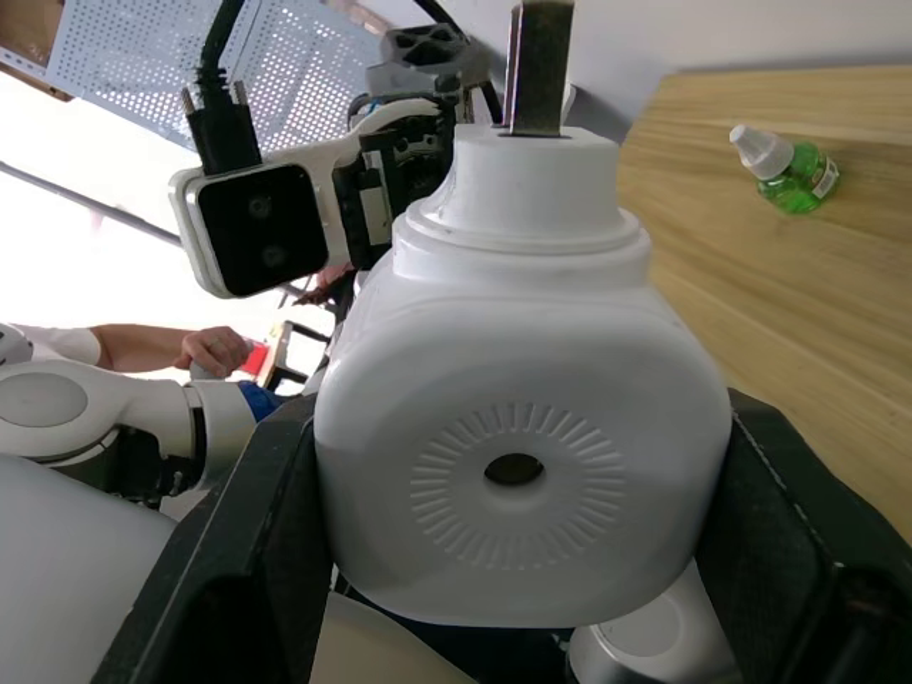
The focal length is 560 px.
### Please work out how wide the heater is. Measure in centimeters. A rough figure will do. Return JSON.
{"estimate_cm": 5}

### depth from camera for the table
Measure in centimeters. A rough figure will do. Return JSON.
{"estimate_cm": 38}

